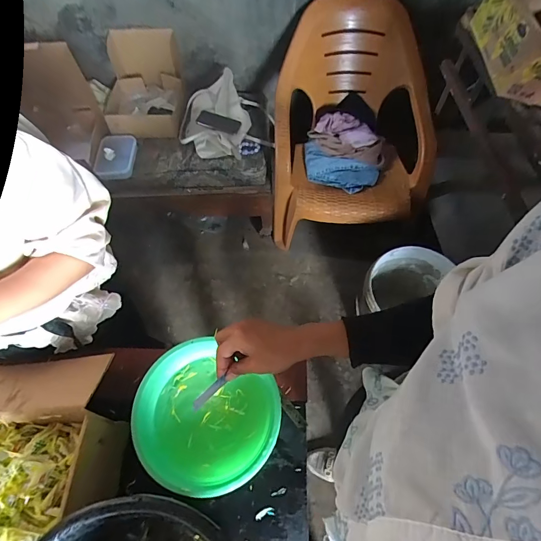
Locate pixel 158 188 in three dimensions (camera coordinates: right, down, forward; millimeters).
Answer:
(-414, -303, 1314)

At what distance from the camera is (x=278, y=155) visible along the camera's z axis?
50.51 inches

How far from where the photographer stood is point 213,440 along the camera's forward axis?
59.6 centimetres

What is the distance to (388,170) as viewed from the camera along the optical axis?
139.8 cm

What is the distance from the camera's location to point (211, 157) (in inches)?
52.58

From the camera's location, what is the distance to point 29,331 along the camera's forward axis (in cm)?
57.8

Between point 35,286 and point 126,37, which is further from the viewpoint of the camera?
point 126,37

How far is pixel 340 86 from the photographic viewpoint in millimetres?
1408

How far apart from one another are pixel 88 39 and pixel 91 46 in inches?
1.02

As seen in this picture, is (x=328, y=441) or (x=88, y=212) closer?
(x=88, y=212)

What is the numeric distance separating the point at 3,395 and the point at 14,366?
7.1 cm

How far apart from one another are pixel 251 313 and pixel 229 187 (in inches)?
19.66

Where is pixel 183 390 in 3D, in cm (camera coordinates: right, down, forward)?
(-15.5, 21.4, 63.6)

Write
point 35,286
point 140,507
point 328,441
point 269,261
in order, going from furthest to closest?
point 269,261, point 328,441, point 35,286, point 140,507

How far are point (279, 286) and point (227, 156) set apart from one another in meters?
0.556

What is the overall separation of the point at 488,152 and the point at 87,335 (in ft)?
4.721

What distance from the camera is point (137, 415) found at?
22.20 inches

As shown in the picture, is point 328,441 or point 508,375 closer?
point 508,375

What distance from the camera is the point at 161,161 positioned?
4.390ft

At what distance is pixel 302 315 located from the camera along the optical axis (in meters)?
1.430

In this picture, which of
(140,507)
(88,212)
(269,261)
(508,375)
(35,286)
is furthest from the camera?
(269,261)

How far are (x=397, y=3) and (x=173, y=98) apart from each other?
0.892 metres

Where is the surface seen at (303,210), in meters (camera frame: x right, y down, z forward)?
(0.123, -0.221, 1.317)
